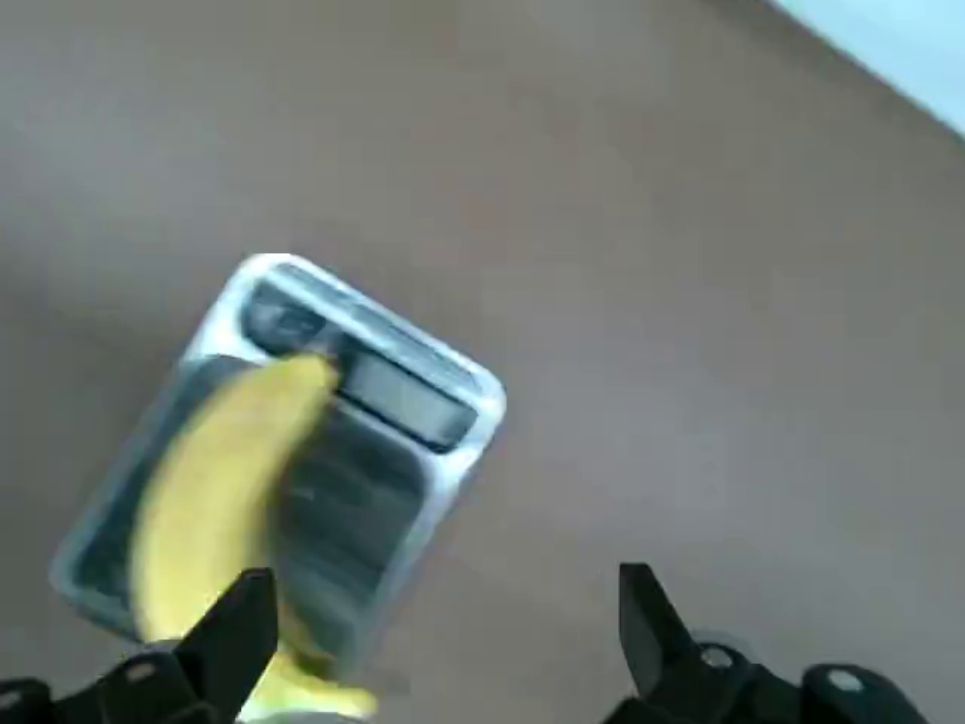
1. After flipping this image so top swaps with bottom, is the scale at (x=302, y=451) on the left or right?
left
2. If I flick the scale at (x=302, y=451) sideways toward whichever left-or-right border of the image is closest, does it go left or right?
left
